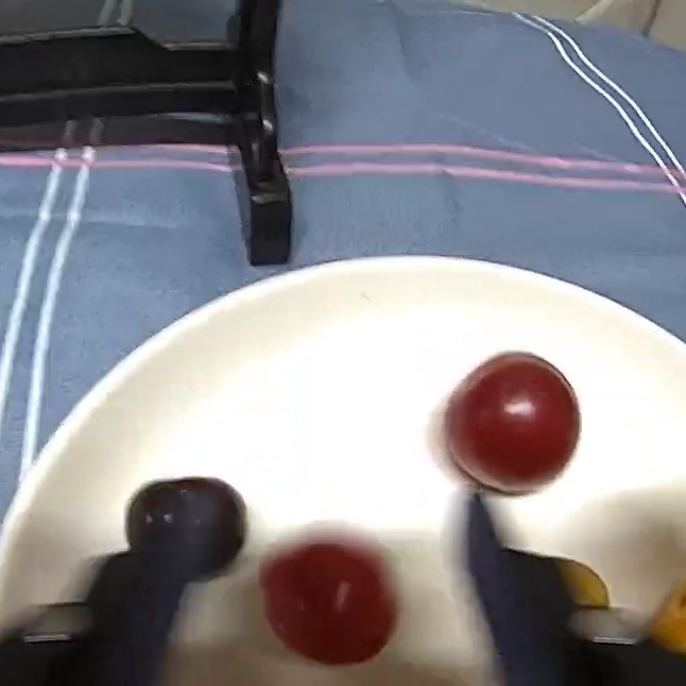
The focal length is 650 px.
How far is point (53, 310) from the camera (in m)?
0.222
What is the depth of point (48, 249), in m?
0.241
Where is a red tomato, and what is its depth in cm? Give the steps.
Position in the image: (513, 418)
Endpoints: (512, 354), (512, 492)
Apparent size = 492 - 354 = 138 px
Real size ≈ 3.9 cm
Depth = focal length × real size / apparent size = 650 × 3.9 / 138 = 18.4 cm
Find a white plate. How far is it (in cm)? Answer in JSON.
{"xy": [306, 390], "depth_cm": 19.6}
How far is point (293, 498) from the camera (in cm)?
18.2
